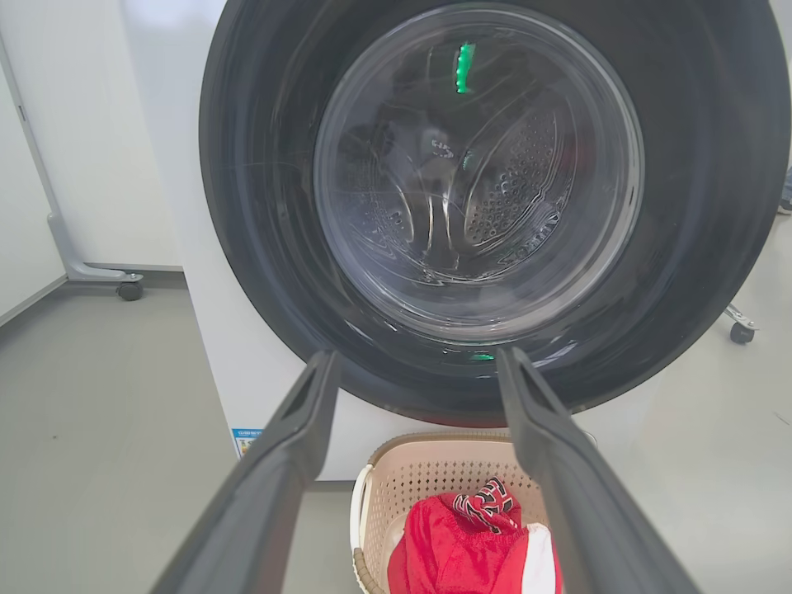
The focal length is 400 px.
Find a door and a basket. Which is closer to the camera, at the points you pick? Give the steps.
Door: pixel (709, 205), depth: about 34.6 cm
Basket: pixel (420, 450), depth: about 55.7 cm
Compare the depths: 34.6 < 55.7
Answer: door
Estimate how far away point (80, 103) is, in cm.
90.6
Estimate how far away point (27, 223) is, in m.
0.967
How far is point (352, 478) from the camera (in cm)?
62.2
